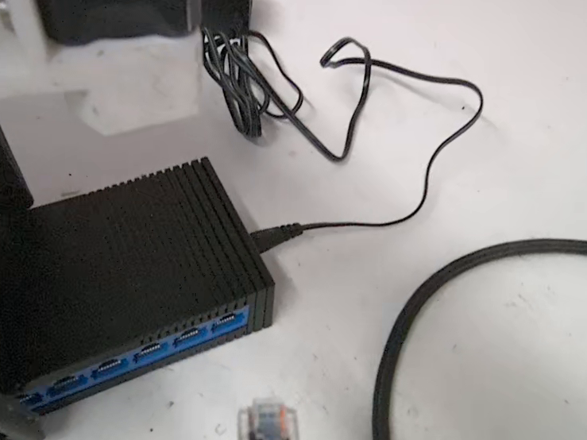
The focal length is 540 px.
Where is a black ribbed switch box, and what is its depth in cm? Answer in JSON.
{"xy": [82, 291], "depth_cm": 18.3}
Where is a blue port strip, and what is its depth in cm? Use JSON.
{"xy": [150, 353], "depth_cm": 18.6}
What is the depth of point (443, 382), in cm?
20.9
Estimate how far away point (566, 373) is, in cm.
21.6
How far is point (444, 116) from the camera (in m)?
0.295
